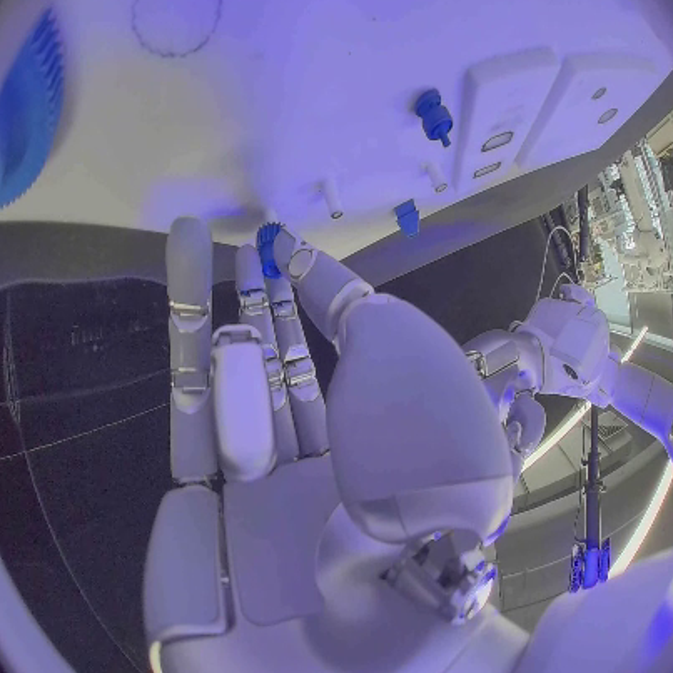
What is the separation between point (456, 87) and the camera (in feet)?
0.23

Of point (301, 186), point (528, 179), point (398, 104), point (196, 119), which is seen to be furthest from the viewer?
point (528, 179)

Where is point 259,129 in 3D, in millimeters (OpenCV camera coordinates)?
(-32, -67, 73)

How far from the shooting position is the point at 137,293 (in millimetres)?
456

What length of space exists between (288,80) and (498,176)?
0.679 ft

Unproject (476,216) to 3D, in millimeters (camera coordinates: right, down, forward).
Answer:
(219, -148, 289)

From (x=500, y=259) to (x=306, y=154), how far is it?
674 mm

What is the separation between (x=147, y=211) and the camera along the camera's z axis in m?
0.08

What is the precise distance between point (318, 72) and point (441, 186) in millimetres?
111

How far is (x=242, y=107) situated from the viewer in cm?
6.1

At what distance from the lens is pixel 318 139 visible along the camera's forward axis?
0.09 meters

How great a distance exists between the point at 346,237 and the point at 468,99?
0.16 metres

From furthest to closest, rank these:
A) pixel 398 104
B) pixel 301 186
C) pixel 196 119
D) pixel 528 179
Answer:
pixel 528 179
pixel 301 186
pixel 398 104
pixel 196 119

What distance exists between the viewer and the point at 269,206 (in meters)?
0.13

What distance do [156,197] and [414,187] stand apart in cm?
17.9

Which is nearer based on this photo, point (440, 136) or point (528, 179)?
point (440, 136)

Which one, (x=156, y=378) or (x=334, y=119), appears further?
(x=156, y=378)

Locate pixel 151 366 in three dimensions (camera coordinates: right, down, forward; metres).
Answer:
(-0.476, 0.068, 0.463)

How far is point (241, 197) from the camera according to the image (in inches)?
4.33

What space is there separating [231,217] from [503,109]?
0.17 m

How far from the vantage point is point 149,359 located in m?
0.46

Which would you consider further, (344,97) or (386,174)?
(386,174)

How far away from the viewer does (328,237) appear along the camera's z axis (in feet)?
0.69
